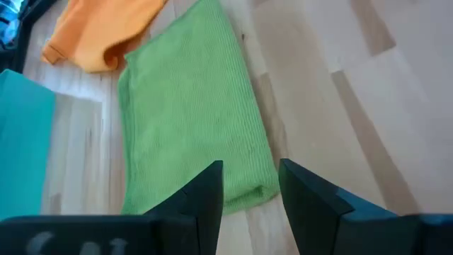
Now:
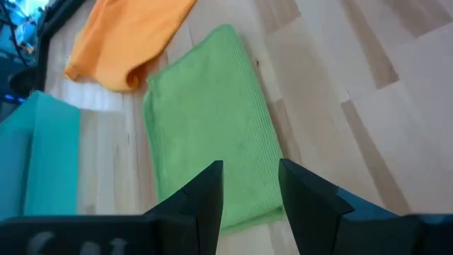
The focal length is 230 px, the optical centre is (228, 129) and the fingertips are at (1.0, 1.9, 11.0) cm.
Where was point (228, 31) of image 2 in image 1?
[213, 2]
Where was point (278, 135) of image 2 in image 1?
[261, 111]
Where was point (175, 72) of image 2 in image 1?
[154, 47]
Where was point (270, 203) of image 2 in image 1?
[247, 184]
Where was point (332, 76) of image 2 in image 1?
[322, 46]
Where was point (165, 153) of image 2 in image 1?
[138, 134]
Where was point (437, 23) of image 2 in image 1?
out of view
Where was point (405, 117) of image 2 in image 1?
[402, 87]
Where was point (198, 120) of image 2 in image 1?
[176, 97]
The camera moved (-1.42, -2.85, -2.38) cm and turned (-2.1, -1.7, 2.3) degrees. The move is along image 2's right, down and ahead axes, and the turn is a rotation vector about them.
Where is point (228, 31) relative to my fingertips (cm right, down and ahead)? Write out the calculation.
In image 1: (213, 2)
Lens distortion: small
Corrected for the turn = (213, 2) rotated by (2.1, 1.7, -2.3) degrees = (214, -8)
Disparity in y = -8 - 31 = -39 px
Pixels from centre = -8 - 129 = -137 px
Depth = (focal length · move down - pixels from centre · move ahead) / disparity = (230 · (-2.85) - (-137) · (-2.38)) / (-39) = (-655.5 - 326.06) / (-39) = -981.56 / (-39) = 25.2 cm
Right of the camera = (x - centre x) · depth / focal length = (228 - 228) · 25.2 / 230 = 0.0 cm
Down from the camera = (y - centre y) · depth / focal length = (31 - 129) · 25.2 / 230 = -10.7 cm
From the fingertips = (right, down, depth) - fingertips = (0.0, -10.7, 25.2) - (1.0, 1.9, 11.0) = (-1.0, -12.6, 14.2) cm
Would closing now pinch that exact spot? no
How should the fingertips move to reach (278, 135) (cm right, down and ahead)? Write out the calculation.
In image 1: (261, 111)
Lens distortion: small
Corrected for the turn = (261, 111) rotated by (2.1, 1.7, -2.3) degrees = (267, 101)
Disparity in y = 101 - 135 = -34 px
Pixels from centre = 101 - 129 = -28 px
Depth = (focal length · move down - pixels from centre · move ahead) / disparity = (230 · (-2.85) - (-28) · (-2.38)) / (-34) = (-655.5 - 66.64) / (-34) = -722.14 / (-34) = 21.2 cm
Right of the camera = (x - centre x) · depth / focal length = (278 - 228) · 21.2 / 230 = 4.6 cm
Down from the camera = (y - centre y) · depth / focal length = (135 - 129) · 21.2 / 230 = 0.6 cm
From the fingertips = (right, down, depth) - fingertips = (4.6, 0.6, 21.2) - (1.0, 1.9, 11.0) = (3.6, -1.3, 10.2) cm
Would closing now pinch that exact spot? no
